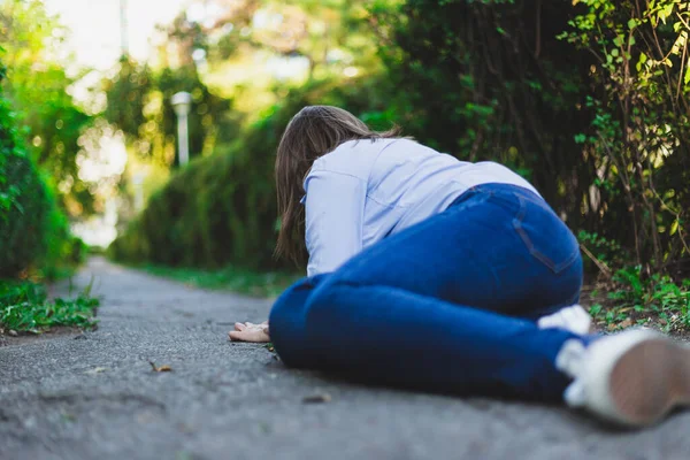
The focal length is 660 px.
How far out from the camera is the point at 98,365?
8.27ft

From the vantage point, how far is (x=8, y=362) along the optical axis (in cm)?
274

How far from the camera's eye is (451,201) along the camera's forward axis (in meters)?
2.10

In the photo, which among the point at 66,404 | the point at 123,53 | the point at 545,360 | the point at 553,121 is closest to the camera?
the point at 545,360

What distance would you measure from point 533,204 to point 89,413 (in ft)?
4.56

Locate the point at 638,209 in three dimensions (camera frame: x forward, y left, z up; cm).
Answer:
(362, -161, 11)

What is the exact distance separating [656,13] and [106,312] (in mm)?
4066

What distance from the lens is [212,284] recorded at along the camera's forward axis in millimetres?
8602

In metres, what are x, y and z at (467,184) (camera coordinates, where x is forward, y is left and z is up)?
(2.10, -0.39, 0.14)

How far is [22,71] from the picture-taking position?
6414 millimetres

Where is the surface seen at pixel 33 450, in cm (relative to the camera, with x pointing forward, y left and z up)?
(154, 72, -51)

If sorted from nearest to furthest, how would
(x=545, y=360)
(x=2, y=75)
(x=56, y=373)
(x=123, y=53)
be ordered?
1. (x=545, y=360)
2. (x=56, y=373)
3. (x=2, y=75)
4. (x=123, y=53)

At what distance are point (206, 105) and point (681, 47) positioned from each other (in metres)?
24.9

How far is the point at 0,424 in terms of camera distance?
68.7 inches

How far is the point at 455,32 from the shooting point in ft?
14.7

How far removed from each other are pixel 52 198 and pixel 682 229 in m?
6.59

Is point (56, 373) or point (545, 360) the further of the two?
point (56, 373)

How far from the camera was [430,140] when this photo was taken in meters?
4.89

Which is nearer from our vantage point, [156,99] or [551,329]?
[551,329]

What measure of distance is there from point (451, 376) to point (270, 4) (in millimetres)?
20791

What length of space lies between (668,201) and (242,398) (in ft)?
8.96

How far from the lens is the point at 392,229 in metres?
2.20

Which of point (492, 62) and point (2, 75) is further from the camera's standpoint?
point (492, 62)
